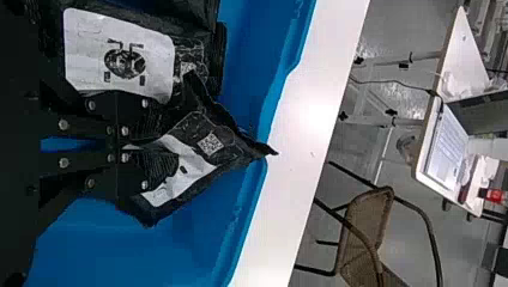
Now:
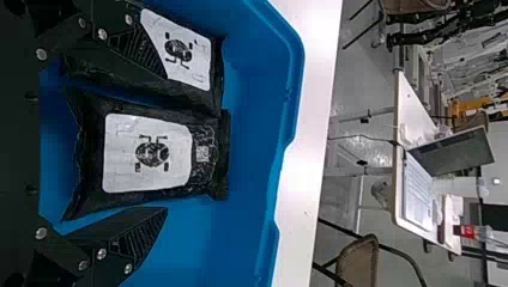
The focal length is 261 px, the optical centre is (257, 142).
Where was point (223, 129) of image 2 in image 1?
[216, 46]
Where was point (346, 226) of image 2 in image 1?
[365, 176]
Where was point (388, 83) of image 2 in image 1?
[443, 23]
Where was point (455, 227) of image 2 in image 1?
[481, 190]
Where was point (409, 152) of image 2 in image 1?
[447, 105]
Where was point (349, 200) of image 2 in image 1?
[372, 151]
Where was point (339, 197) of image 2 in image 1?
[362, 147]
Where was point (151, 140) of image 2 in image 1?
[123, 47]
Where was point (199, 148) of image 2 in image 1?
[184, 65]
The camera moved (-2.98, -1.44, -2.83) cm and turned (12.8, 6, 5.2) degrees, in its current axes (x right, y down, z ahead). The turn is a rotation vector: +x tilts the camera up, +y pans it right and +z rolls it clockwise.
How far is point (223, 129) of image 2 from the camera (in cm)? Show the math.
Match in image 1: (216, 46)
Lens distortion: small
With the camera's turn undone = (216, 46) rotated by (-12.8, -6, -5.2) degrees = (185, 112)
Parallax in x = 185 - 223 = -38 px
Pixels from centre = 185 - 257 = -72 px
Depth = (focal length · move right - pixels from centre · move ahead) / parallax = (261 · (-2.98) - (-72) · (-2.83)) / (-38) = (-777.78 - 203.76) / (-38) = -981.54 / (-38) = 25.8 cm
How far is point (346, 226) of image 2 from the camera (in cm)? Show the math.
Match in image 1: (365, 176)
Lens distortion: small
With the camera's turn undone = (365, 176) rotated by (-12.8, -6, -5.2) degrees = (344, 226)
Parallax in x = 344 - 346 = -2 px, too small to triangulate
Depth by eye ≈ 204.2 cm
